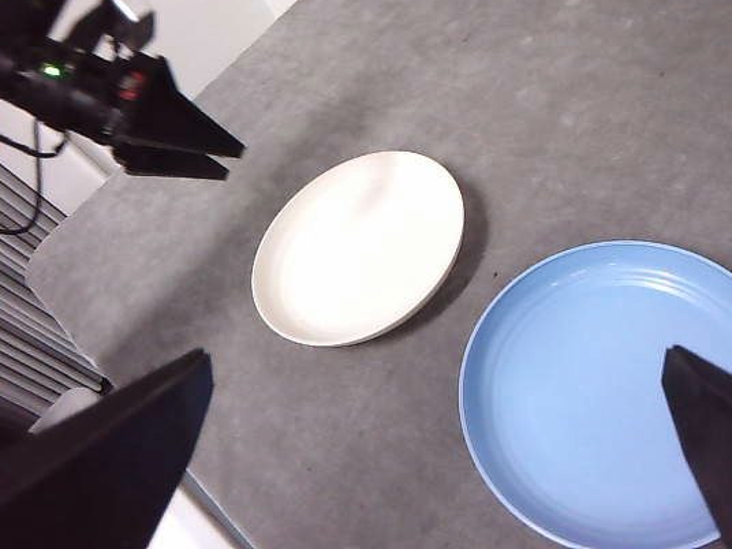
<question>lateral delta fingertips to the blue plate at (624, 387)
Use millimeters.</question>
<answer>right by 117mm</answer>
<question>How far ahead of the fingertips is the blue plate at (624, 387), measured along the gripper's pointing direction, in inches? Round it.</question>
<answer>~9in</answer>
